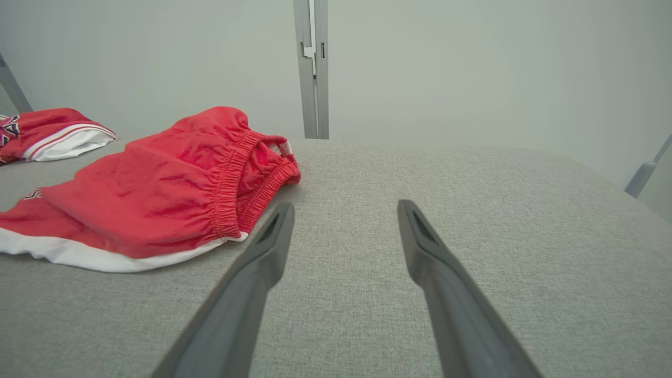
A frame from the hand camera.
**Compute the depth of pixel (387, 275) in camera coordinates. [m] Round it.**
about 0.22 m

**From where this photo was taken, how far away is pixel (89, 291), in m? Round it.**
about 0.21 m

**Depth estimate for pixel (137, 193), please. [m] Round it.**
about 0.25 m

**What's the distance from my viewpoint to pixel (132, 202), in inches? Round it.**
about 10 in

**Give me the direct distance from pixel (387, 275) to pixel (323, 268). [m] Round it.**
about 0.05 m

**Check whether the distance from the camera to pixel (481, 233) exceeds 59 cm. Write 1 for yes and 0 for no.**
0

